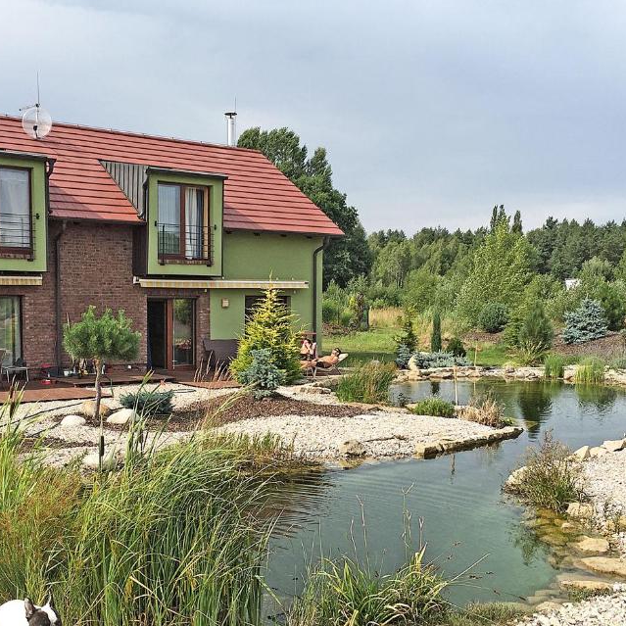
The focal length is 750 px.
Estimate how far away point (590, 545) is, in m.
6.902
